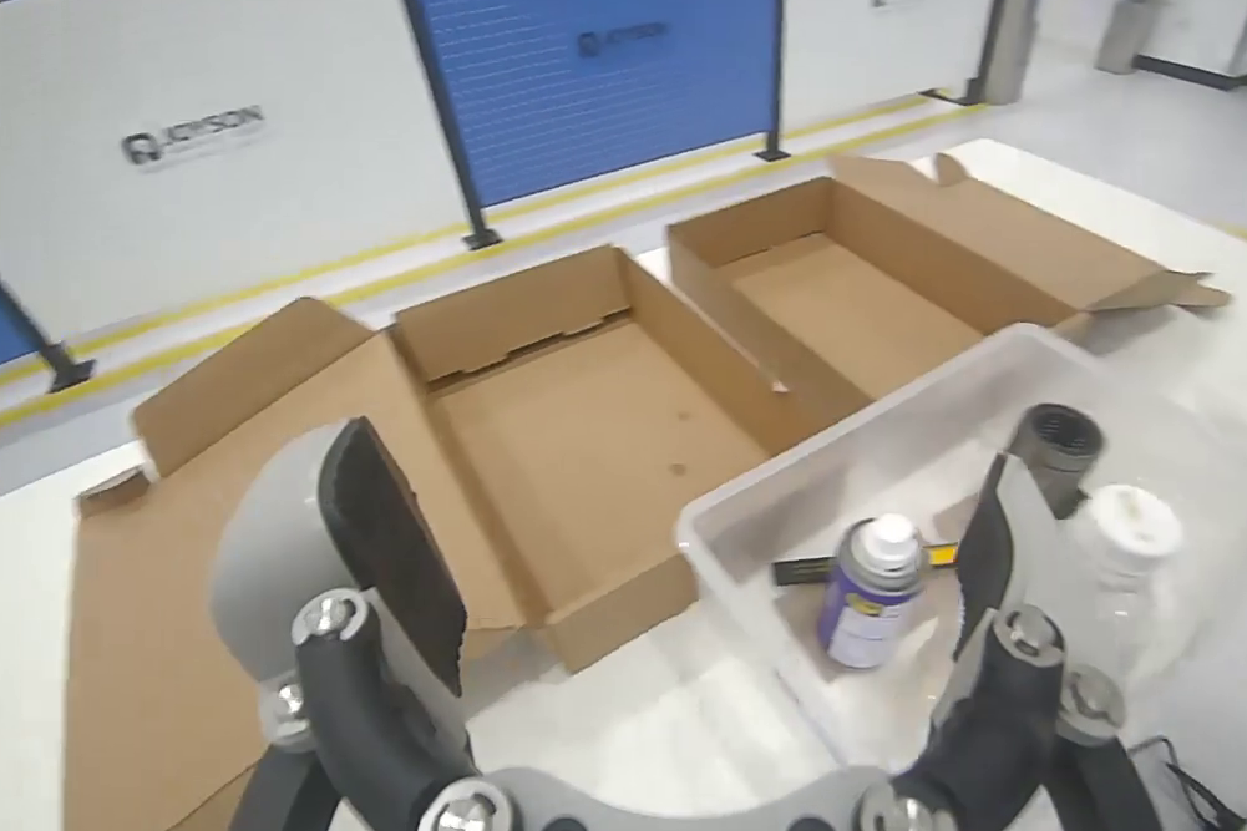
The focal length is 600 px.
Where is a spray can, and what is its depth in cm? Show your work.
Position in the image: (873, 587)
Edge pixels: (828, 582), (917, 600)
Size in the image = √((917 − 828)² + (600 − 582)²) = 91 px
Physical size ≈ 4.2 cm
Distance = focal length × physical size / size in the image = 600 × 4.2 / 91 = 27.7 cm
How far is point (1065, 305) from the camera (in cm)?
47.7
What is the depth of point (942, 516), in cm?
41.2
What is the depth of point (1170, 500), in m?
0.358
